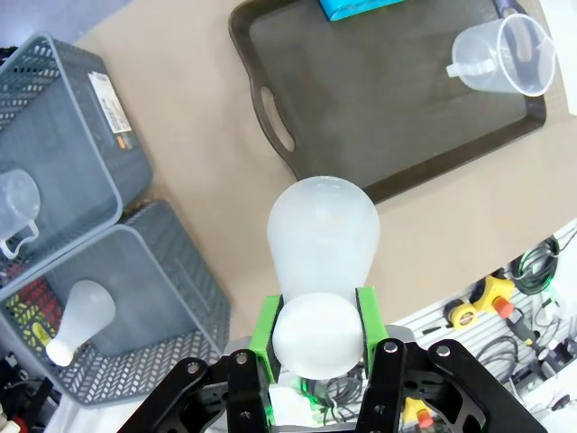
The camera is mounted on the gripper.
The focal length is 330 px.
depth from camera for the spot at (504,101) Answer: 38.2 cm
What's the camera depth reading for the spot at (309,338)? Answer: 11.7 cm
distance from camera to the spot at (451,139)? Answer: 40.1 cm
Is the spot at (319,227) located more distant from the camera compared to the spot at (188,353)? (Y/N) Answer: N
